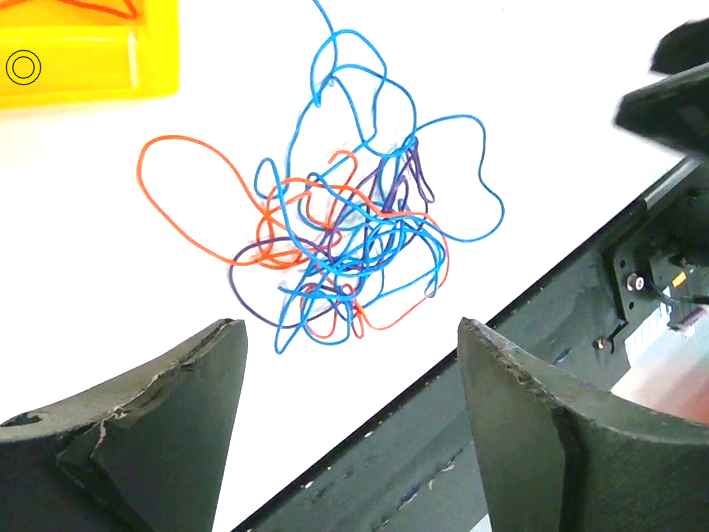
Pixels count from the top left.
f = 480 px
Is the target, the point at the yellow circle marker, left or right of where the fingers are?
Left.
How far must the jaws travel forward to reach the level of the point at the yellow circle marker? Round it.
~0.06 metres.
